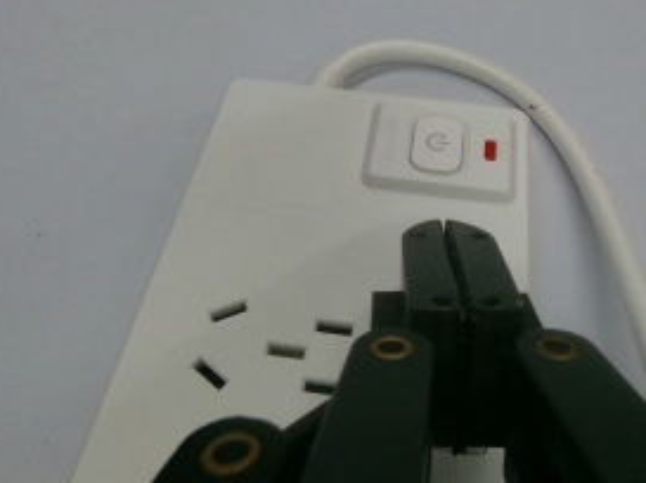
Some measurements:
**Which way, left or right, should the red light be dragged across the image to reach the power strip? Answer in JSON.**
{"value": "left"}

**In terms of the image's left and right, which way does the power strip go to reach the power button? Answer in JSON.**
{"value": "right"}

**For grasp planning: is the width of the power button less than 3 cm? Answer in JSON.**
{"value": true}

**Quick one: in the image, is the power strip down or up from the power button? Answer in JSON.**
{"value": "down"}

